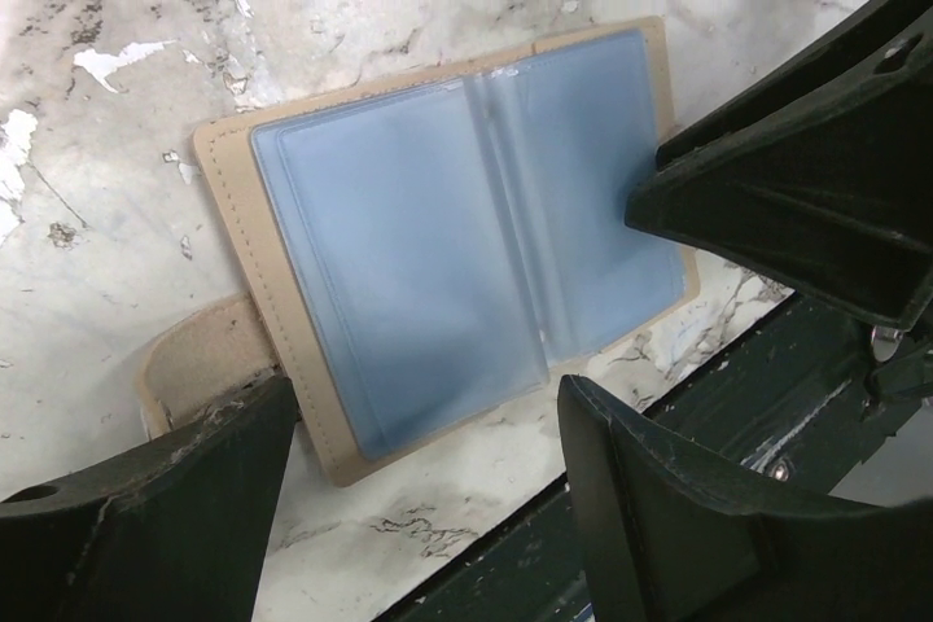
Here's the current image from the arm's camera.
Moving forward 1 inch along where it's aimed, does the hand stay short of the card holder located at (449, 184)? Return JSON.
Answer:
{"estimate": true}
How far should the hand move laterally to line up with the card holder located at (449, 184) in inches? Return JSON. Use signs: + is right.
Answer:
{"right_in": 0.2}
